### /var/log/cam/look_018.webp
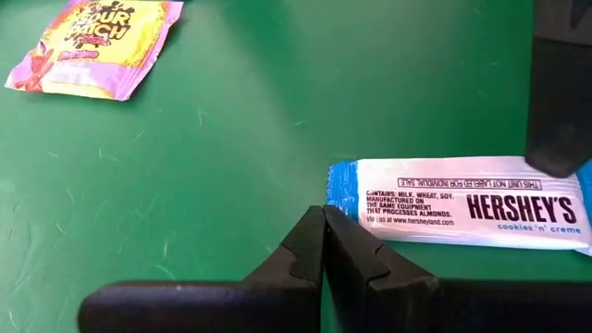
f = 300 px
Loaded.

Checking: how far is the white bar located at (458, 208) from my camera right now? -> 9.9 cm
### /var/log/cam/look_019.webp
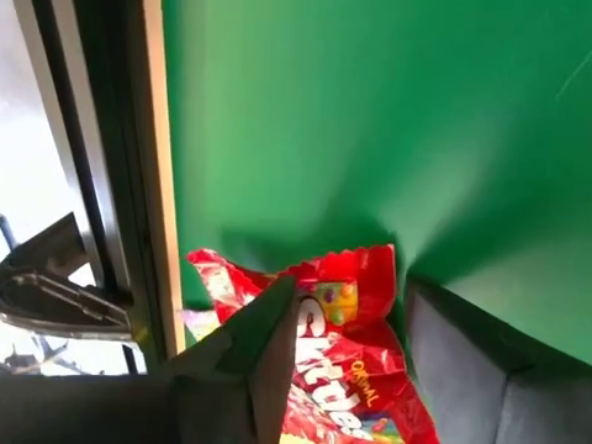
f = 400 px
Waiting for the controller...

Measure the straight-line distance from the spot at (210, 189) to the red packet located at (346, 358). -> 6.4 cm
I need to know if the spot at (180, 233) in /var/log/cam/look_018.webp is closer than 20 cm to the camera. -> yes
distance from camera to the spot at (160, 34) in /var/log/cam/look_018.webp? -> 17.8 cm
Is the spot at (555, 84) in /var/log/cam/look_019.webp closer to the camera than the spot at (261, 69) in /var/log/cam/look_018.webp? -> yes
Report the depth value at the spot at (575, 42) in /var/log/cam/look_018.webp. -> 7.3 cm
